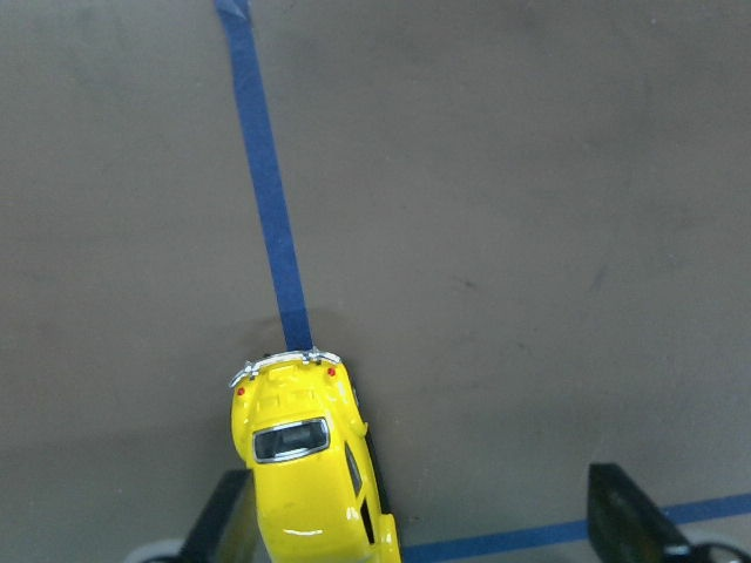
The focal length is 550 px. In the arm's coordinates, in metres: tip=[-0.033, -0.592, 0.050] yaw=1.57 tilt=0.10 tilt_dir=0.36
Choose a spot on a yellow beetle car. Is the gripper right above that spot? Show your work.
Yellow beetle car: pixel (298, 427)
Going straight down, the gripper lands at: (403, 401)
Error right in the image ≈ -0.038 m
Error up in the image ≈ 0.005 m (measured in the arm's xy plane; from this camera angle, the point appears below the landing spot)
Image right, in the arm's axes = (cos(yaw), sin(yaw)) = (cos(1.57), sin(1.57)) = (0.001, 1.000)
Image up, in the arm's axes = (-sin(yaw), cos(yaw)) = (-1.000, 0.001)
Move = error right × image right + error up × image up = -0.038 × (0.001, 1.000) + 0.005 × (-1.000, 0.001) = (-0.005, -0.038) m
New position = tip + move = (-0.033, -0.592) + (-0.005, -0.038) = (-0.038, -0.630) m
Distance to move = √((-0.005)² + (-0.038)²) = 0.038 m
Lined up (within 0.02 m)? 0.038 ≥ 0.02, so no
